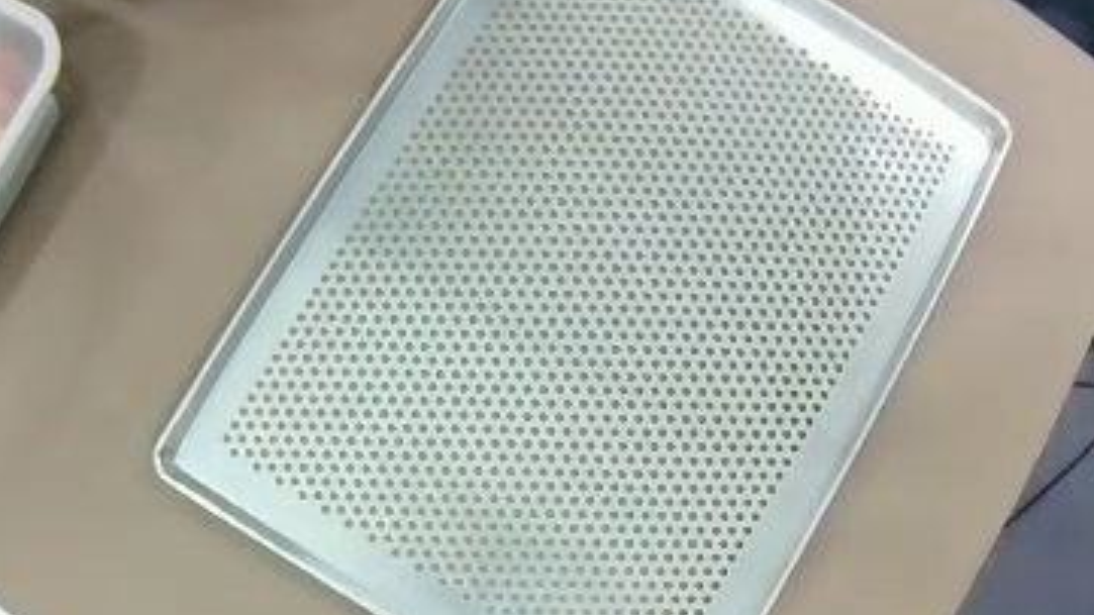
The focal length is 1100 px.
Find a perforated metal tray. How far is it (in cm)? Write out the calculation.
Pixel: (556, 365)
Edges: (342, 148), (850, 461)
Apparent span = √((850 - 342)² + (461 - 148)²) = 597 px
Actual span ≈ 31.0 cm
Distance from the camera = focal length × actual span / apparent span = 1100 × 31.0 / 597 = 57.1 cm
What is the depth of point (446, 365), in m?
0.555
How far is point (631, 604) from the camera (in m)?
0.540
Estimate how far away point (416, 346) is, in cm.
55.6
